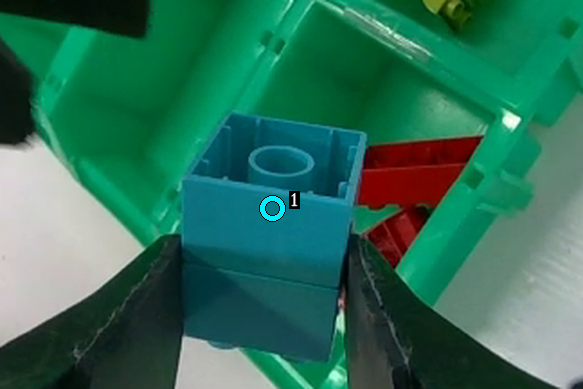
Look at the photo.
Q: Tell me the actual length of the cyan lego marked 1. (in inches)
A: Around 1.9 in.
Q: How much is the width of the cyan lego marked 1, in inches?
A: Around 1.2 in.
